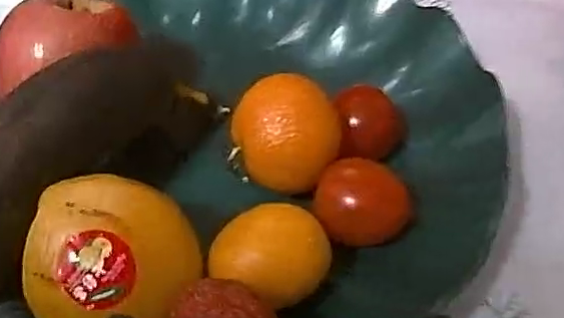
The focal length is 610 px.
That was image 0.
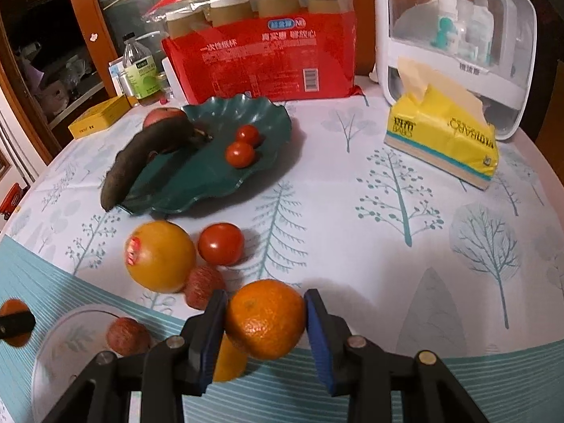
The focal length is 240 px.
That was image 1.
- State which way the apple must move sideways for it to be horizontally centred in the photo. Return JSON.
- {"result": "right"}
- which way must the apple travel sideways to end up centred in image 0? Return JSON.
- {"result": "right"}
